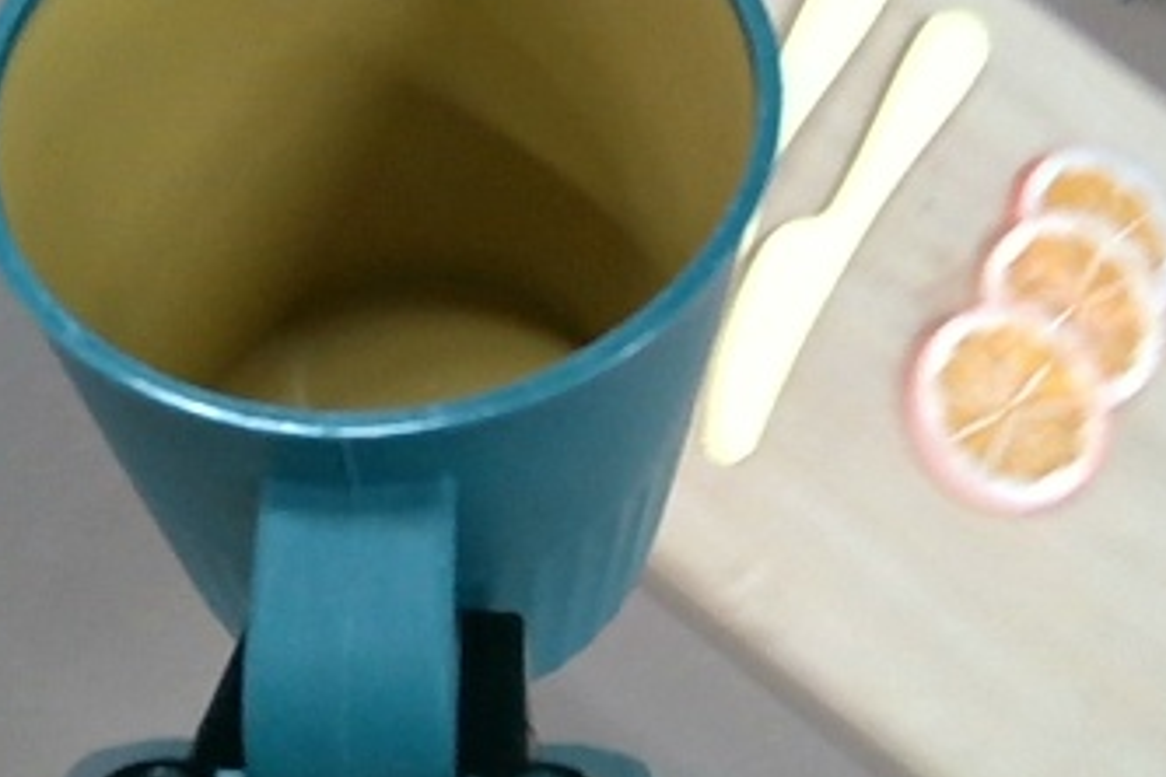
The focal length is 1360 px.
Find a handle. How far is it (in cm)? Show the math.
Location: (358, 645)
Edge pixels: (246, 693), (456, 693)
Apparent size = 456 - 246 = 210 px
Physical size: about 1.8 cm
Depth = focal length * physical size / apparent size = 1360 * 1.8 / 210 = 11.7 cm
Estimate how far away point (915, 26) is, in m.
0.431
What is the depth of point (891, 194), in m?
0.401
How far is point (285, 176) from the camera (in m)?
0.194
